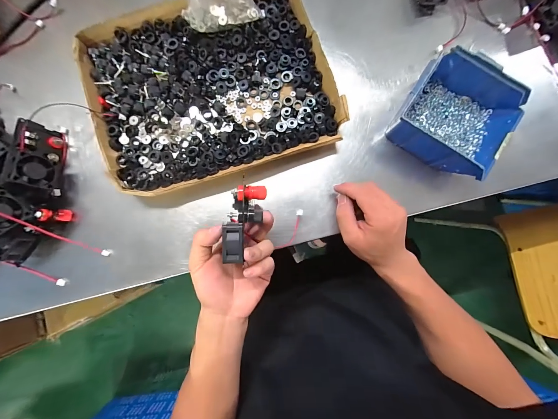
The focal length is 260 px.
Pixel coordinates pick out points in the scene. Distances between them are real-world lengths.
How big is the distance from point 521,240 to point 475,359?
0.724m

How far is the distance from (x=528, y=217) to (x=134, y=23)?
1095 mm

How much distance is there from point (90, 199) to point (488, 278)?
3.785 feet

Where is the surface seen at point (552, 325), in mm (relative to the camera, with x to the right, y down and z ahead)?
(717, 303, 670)

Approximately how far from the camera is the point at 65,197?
0.360 metres

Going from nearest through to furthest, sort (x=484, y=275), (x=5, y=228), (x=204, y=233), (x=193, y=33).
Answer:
1. (x=204, y=233)
2. (x=5, y=228)
3. (x=193, y=33)
4. (x=484, y=275)

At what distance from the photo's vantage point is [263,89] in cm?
37.1

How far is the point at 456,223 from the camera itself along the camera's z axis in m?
0.953

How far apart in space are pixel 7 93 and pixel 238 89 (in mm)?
329

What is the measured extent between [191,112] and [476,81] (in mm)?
392

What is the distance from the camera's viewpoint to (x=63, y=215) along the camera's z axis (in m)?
0.346

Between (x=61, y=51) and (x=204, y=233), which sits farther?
(x=61, y=51)

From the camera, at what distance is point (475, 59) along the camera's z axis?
323mm

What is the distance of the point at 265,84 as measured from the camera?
1.216 ft

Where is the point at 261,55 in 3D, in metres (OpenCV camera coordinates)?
(-0.026, -0.223, 0.370)

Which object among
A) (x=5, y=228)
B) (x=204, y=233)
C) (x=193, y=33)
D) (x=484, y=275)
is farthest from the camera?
(x=484, y=275)

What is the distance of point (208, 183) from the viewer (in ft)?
1.117

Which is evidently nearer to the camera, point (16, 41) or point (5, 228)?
point (5, 228)

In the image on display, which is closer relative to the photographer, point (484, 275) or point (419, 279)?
point (419, 279)

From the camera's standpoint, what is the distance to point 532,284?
698 millimetres

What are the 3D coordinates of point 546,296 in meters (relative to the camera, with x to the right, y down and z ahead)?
(0.714, 0.233, 0.684)

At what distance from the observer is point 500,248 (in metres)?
0.806

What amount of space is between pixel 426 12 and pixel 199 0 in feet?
1.122
